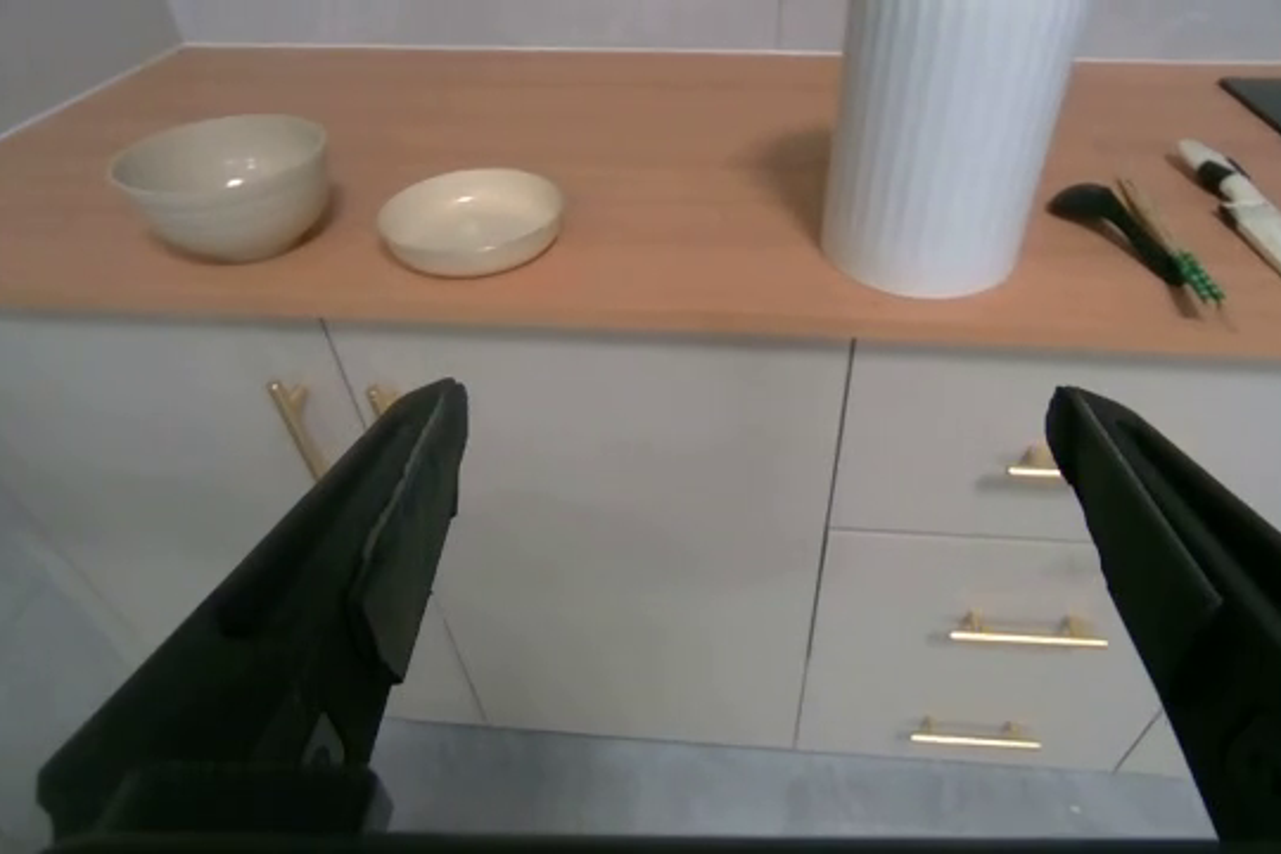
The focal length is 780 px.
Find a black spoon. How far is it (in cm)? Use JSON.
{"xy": [1085, 202], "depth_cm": 60.3}
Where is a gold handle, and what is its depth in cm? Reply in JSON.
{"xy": [290, 394], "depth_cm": 59.6}
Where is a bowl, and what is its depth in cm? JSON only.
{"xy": [243, 198], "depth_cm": 50.6}
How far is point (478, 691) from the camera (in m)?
0.93
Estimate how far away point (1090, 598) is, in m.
0.73
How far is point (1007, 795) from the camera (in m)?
1.00
